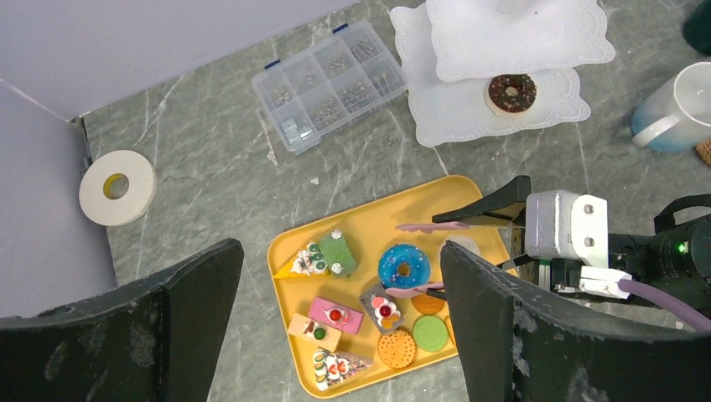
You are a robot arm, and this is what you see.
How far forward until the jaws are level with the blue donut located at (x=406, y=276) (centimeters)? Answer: 13.5 centimeters forward.
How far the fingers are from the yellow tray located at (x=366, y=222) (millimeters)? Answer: I'd put it at 363 millimeters.
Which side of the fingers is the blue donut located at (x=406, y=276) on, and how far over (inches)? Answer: Around 2.7 inches right.
